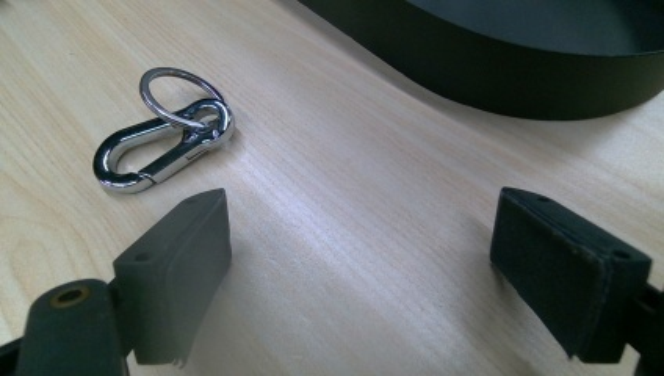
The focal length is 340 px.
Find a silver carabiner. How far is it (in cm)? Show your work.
Pixel: (205, 137)
Edges: (93, 165), (214, 90)
Size in pixels = sqrt((214 - 93)^2 + (165 - 90)^2) = 142 px
Real size ≈ 4.9 cm
Depth = focal length * real size / size in pixels = 340 * 4.9 / 142 = 11.7 cm
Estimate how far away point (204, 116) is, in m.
0.125
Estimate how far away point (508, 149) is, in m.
0.120
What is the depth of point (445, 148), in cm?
12.1
